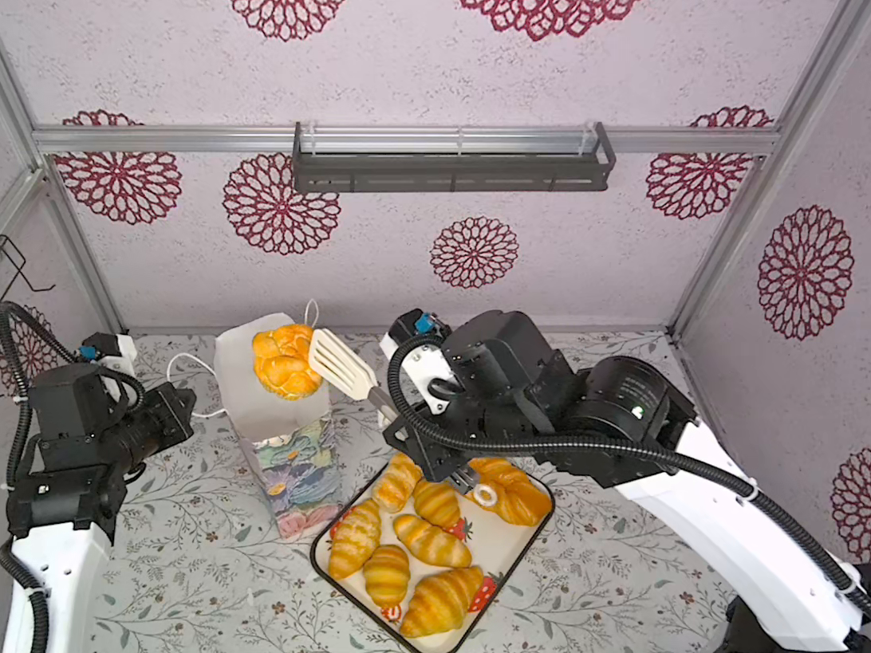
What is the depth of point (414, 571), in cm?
91.3
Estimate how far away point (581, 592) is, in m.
0.895
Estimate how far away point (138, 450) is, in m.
0.621
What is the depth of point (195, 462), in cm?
104.3
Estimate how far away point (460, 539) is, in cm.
93.6
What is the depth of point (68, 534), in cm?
48.2
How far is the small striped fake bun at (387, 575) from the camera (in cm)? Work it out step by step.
Edges: (387, 543), (387, 607)
Actual size ~ 9.2 cm
Size in the image = 607 - 543 = 64 px
Focal length ~ 590 px
Distance from the camera = focal length * actual size / size in the image = 590 * 9.2 / 64 = 84.8 cm
